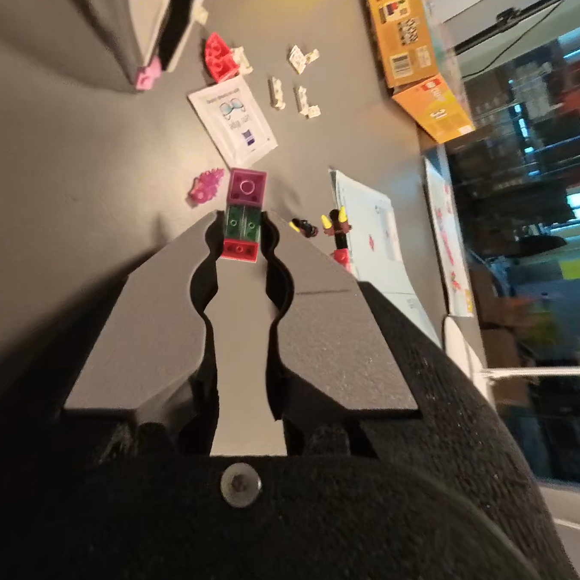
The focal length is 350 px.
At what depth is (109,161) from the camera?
0.417ft

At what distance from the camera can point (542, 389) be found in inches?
152.27

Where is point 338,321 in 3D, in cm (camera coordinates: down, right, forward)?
(0.7, 1.1, 8.6)

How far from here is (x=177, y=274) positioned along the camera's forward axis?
0.09 m

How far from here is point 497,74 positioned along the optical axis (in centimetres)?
320.9

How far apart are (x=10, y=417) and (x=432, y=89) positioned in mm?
555

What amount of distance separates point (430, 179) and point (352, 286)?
0.51 m

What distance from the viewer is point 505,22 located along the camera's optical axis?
79.9 centimetres

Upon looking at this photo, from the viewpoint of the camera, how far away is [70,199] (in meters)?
0.11

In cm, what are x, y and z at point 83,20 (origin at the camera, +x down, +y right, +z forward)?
(-11.5, -8.8, 12.3)

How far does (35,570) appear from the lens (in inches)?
1.71

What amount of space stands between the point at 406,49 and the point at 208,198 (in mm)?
427

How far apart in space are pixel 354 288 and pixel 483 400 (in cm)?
3.6

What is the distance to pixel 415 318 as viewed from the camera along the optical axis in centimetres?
34.9

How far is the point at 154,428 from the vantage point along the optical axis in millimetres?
61

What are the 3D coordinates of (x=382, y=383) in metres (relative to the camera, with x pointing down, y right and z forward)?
(0.017, 0.017, 0.075)

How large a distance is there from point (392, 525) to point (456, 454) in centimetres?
1.9
